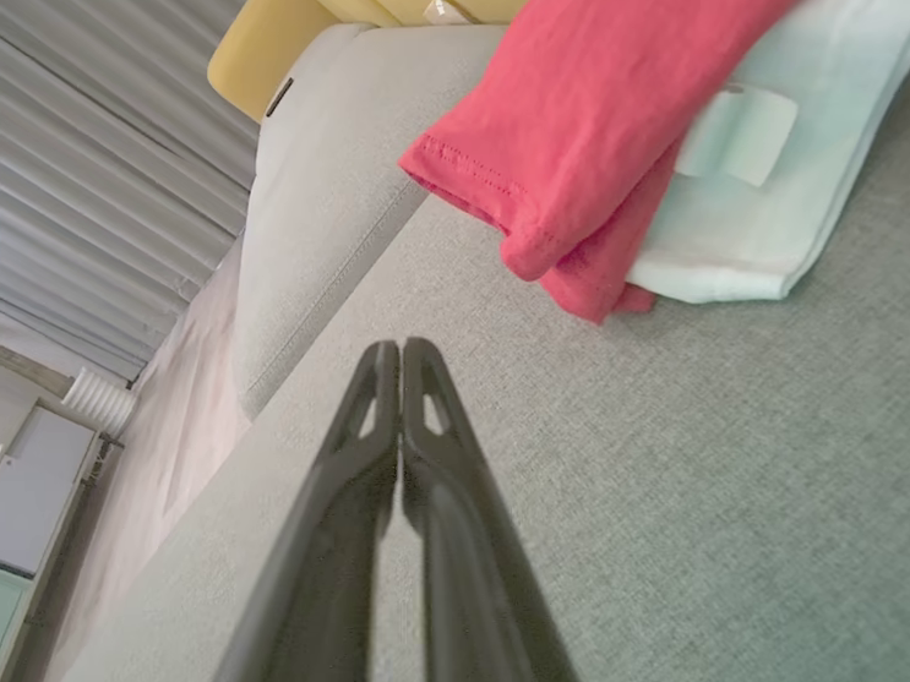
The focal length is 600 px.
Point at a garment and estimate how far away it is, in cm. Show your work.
Pixel: (777, 147)
Edges: (748, 53), (875, 130)
Size in pixels = sqrt((875 - 748)**2 + (130 - 53)**2) = 149 px
Actual size ~ 4.0 cm
Distance from the camera = focal length * actual size / size in pixels = 600 * 4.0 / 149 = 16.1 cm
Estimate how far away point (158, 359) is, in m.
3.784
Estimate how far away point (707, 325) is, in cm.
18.2
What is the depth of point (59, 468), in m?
2.744
